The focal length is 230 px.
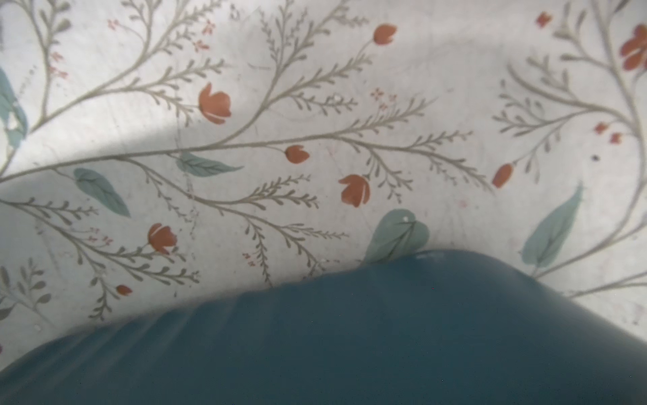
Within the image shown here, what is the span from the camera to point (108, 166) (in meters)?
0.084

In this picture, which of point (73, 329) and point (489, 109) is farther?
point (73, 329)

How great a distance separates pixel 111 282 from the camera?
0.314ft

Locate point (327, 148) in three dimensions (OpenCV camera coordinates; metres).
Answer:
(0.005, -0.016, 0.081)

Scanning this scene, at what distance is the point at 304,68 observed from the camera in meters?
0.075

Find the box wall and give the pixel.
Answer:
(350, 351)

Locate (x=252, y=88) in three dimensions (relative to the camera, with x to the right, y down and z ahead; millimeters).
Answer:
(-21, -34, 76)

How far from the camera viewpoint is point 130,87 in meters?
0.077

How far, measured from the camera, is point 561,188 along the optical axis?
0.271 feet

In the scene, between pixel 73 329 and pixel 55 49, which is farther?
pixel 73 329

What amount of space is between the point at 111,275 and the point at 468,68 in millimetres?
154

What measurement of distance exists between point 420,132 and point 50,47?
12.7 centimetres

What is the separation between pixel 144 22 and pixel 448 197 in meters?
0.117

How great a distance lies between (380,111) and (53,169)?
121 mm

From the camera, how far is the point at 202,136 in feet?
0.264

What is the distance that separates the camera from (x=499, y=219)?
0.282 ft

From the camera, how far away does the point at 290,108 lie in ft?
0.255
